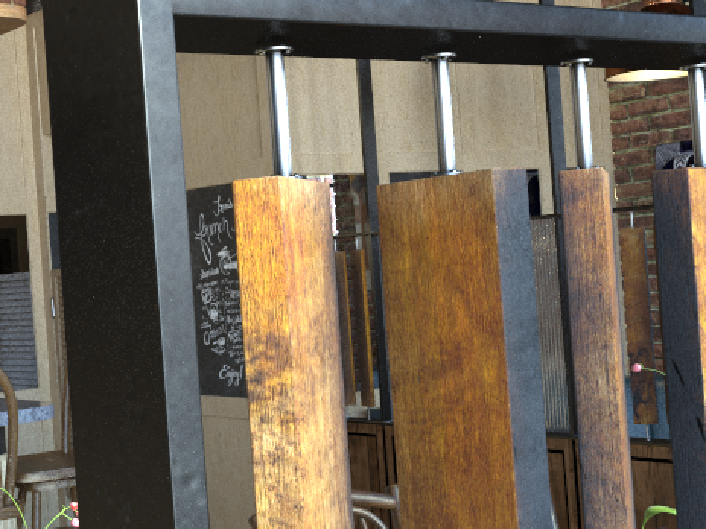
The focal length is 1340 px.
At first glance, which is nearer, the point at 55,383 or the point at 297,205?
the point at 297,205

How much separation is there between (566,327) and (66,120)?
133 inches

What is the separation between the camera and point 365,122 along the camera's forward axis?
13.9 feet

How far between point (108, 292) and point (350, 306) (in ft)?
14.4

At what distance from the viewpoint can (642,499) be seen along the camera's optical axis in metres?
3.56

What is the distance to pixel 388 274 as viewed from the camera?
478 millimetres

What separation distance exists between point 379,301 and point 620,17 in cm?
377

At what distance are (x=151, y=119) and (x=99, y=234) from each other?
0.04 meters

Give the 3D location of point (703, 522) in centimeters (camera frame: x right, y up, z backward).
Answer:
(13, -10, -53)

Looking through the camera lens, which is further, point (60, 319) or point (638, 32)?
point (60, 319)

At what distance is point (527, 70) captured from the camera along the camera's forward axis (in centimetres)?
543

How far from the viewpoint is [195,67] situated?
488 cm

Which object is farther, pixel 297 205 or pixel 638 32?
pixel 638 32

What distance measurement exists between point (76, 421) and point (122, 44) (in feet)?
0.36

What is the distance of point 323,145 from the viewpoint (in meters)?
4.70

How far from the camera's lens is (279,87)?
412 millimetres

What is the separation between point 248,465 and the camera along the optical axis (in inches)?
188

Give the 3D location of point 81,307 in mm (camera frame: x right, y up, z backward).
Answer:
(-77, -12, -377)

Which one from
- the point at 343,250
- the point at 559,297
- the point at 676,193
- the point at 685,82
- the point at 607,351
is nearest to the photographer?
the point at 607,351

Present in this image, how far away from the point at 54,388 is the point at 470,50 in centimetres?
551

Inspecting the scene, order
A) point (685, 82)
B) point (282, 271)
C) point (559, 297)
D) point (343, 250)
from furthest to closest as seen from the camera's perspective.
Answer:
point (685, 82), point (343, 250), point (559, 297), point (282, 271)

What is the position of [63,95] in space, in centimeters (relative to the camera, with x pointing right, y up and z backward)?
(-8, 5, -38)

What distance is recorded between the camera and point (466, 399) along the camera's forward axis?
1.48 ft
